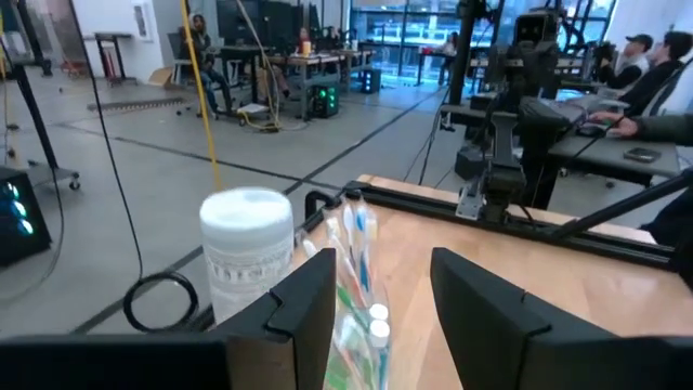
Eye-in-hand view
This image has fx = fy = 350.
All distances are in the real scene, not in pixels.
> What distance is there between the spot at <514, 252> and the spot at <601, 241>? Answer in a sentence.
It's about 0.21 m.
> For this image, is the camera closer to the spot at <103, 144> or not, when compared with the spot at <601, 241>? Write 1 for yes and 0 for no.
0
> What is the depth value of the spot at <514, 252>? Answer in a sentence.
I'd say 0.72 m.
